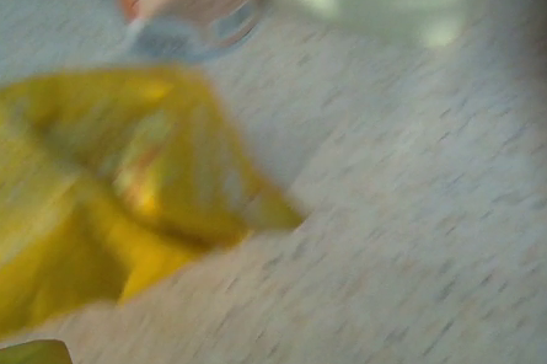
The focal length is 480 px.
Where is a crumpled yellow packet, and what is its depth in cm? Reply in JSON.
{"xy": [93, 210], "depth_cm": 12.9}
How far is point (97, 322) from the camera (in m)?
0.167
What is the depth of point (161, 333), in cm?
16.3
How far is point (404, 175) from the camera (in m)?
0.197
